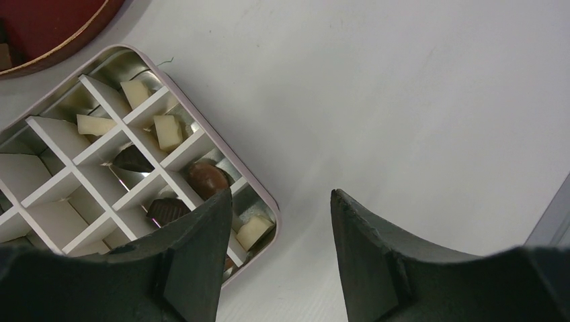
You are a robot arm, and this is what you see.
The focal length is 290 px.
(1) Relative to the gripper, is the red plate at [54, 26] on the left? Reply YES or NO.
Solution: YES
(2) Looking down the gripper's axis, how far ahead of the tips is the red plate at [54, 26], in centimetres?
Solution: 16.8 centimetres
